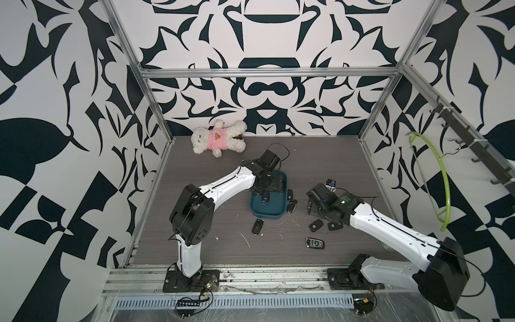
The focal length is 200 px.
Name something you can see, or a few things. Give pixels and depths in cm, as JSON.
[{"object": "white plush bear pink shirt", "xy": [217, 139], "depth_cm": 110.1}, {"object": "silver black BMW key", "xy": [311, 243], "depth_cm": 82.8}, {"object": "black key beside box", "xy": [292, 205], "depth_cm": 94.6}, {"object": "black key below box", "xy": [257, 226], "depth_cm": 86.8}, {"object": "black car key", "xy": [331, 226], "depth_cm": 87.3}]
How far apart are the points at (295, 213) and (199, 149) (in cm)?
61.1
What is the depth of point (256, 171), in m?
0.638
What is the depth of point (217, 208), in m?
0.513
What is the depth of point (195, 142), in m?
1.103
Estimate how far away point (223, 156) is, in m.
1.118
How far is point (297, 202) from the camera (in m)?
0.953
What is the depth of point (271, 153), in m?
0.722
